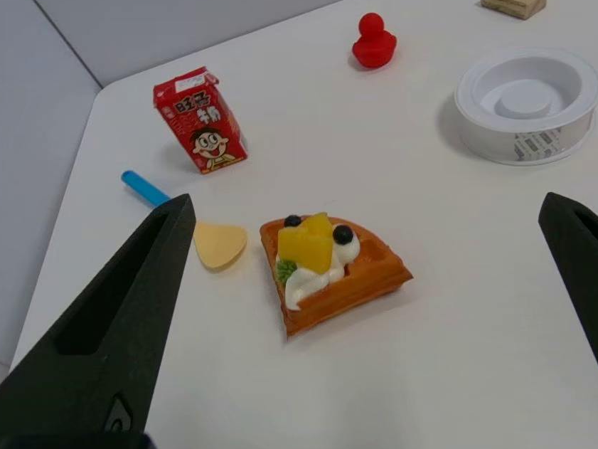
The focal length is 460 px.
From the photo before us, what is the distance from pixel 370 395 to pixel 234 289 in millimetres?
133

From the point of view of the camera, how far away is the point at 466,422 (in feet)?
0.766

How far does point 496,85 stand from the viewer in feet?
1.196

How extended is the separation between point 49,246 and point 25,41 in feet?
0.791

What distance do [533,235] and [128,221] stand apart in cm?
34.8

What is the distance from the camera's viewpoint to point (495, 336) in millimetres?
256

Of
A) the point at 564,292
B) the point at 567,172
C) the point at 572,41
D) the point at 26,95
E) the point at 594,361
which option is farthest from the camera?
the point at 26,95

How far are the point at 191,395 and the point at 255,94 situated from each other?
0.335m

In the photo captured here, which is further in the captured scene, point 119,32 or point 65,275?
point 119,32

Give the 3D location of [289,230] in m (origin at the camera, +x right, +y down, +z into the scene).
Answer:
(-0.005, 0.004, 0.289)

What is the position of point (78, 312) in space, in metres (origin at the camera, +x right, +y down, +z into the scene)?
(-0.038, 0.016, 0.084)

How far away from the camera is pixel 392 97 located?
0.430 meters

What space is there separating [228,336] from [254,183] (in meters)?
0.150

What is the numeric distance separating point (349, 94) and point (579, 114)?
220mm

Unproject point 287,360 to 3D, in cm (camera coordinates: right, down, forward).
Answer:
(-0.7, 8.7, 29.4)

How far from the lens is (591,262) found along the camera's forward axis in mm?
90

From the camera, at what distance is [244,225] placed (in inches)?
15.18

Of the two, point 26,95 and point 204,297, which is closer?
point 204,297

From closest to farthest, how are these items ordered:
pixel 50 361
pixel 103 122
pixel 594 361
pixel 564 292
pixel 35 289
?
pixel 50 361, pixel 594 361, pixel 564 292, pixel 35 289, pixel 103 122

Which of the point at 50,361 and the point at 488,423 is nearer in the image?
the point at 50,361

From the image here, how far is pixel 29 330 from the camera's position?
39.3 cm

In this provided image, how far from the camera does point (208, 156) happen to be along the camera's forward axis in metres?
0.434

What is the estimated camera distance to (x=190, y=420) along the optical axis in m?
0.291
